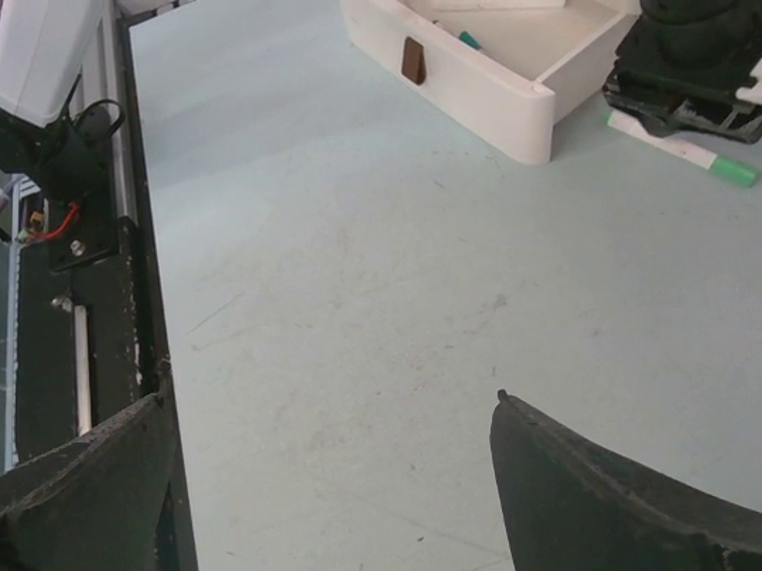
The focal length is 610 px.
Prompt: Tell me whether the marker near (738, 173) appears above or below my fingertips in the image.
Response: above

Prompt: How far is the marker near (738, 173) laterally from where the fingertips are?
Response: 11.8 inches to the right

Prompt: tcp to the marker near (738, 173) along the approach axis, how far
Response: 11.6 inches

